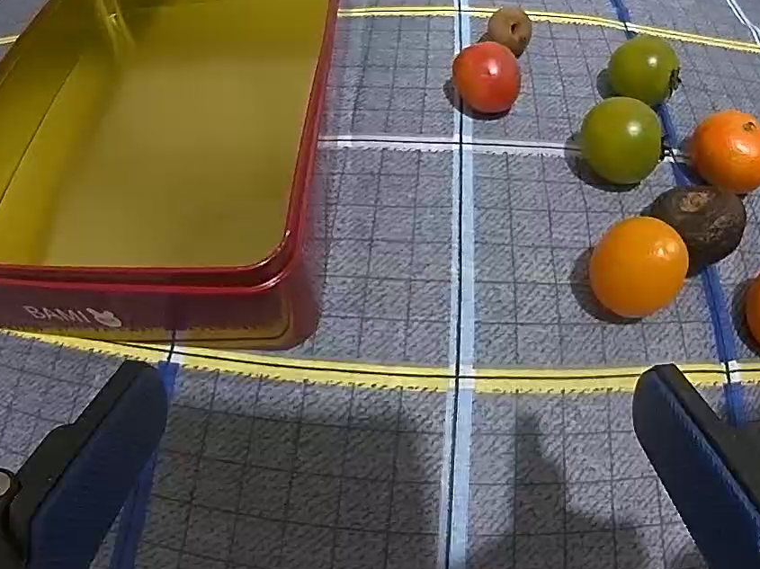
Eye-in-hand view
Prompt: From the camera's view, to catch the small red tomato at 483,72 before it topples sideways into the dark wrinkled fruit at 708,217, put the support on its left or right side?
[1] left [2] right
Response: [2]

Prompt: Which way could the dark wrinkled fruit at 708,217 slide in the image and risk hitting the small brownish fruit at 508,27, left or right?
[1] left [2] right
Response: [1]

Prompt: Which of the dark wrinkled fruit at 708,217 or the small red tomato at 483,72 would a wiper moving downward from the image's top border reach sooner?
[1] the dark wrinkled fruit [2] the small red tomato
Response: [2]

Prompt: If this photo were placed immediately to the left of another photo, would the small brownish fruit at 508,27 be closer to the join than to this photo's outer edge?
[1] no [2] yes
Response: [2]

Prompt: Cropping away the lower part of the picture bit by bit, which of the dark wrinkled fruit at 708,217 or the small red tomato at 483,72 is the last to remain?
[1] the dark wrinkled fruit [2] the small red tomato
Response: [2]

